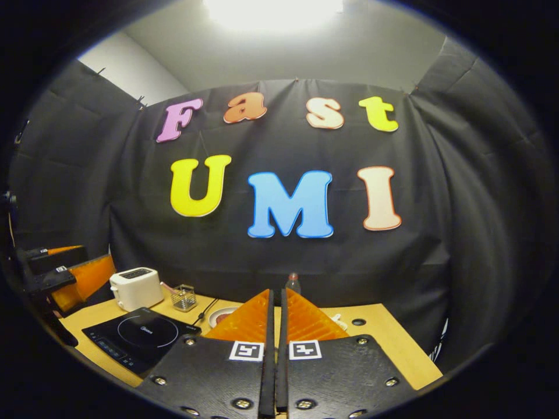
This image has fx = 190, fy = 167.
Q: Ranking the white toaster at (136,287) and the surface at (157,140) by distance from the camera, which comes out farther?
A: Out of the white toaster at (136,287) and the surface at (157,140), the one further from the camera is the surface at (157,140).
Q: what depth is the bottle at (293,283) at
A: The distance between the lens and the bottle at (293,283) is 592 mm.
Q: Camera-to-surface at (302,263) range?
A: Relative to the camera, the surface at (302,263) sits at a depth of 715 mm.
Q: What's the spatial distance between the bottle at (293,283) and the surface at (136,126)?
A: The direct distance between the bottle at (293,283) and the surface at (136,126) works out to 1347 mm.
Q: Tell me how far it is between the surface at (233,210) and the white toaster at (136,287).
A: The actual distance between the surface at (233,210) and the white toaster at (136,287) is close to 547 mm.
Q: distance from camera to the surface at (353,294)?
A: The distance from the camera to the surface at (353,294) is 656 mm.
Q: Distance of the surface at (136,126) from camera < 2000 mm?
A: Yes
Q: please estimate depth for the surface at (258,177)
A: Along the camera's viewing axis, the surface at (258,177) is 789 mm out.
